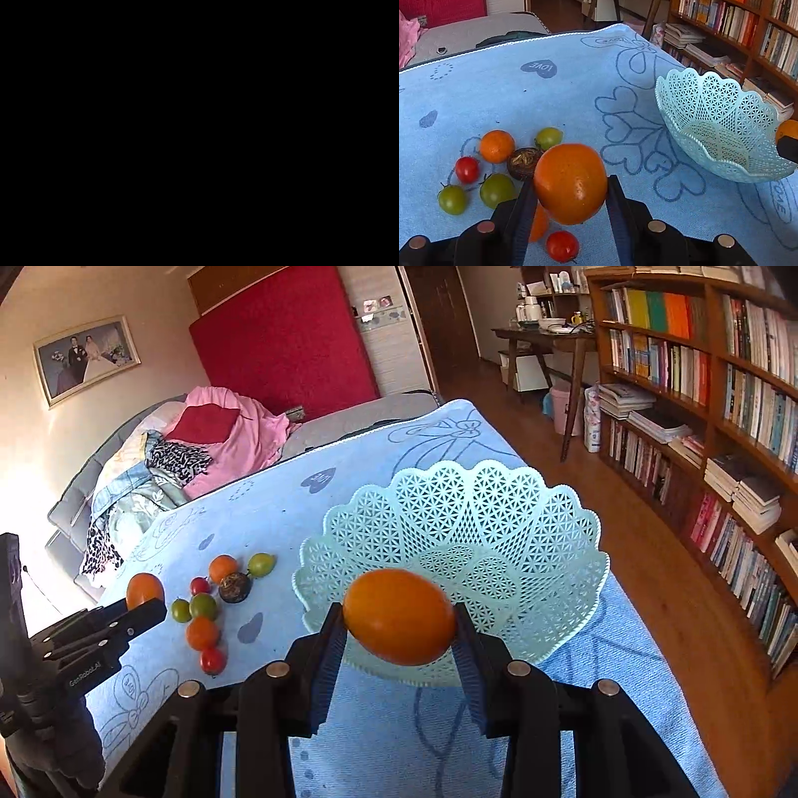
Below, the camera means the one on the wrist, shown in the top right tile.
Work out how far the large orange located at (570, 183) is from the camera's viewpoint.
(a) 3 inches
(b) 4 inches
b
